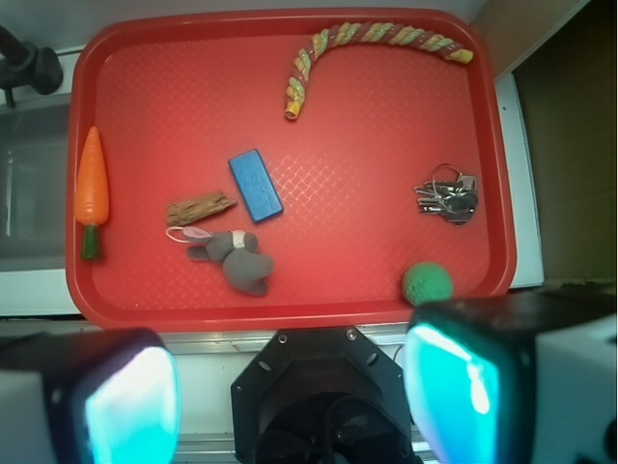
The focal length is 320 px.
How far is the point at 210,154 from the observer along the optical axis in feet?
1.039

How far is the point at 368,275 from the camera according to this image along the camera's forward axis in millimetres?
308

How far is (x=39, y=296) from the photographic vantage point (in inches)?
12.63

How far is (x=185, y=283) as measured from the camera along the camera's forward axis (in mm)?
306

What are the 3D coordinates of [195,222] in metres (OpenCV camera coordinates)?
(-0.096, -0.014, 0.311)

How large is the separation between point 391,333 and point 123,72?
15.04 inches

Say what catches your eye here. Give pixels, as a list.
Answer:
- multicolored rope (358, 34)

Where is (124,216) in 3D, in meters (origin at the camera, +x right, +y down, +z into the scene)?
(-0.168, -0.020, 0.311)

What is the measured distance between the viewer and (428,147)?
318 millimetres

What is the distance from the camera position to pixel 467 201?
310 mm

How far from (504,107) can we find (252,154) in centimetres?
27.2

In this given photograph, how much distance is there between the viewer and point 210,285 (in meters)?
0.306

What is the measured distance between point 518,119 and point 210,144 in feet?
1.072

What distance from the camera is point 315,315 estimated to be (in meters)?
0.290

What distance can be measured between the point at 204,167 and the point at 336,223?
0.142 meters
